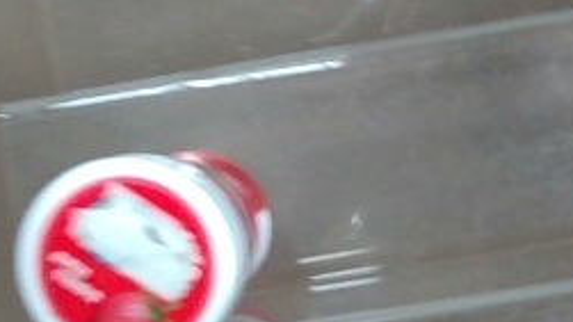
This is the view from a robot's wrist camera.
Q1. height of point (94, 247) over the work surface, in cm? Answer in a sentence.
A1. Relative to the work surface, the height of point (94, 247) is 17.2cm.

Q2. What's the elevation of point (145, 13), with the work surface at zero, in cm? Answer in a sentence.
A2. Relative to the work surface, the height of point (145, 13) is 0.0cm.

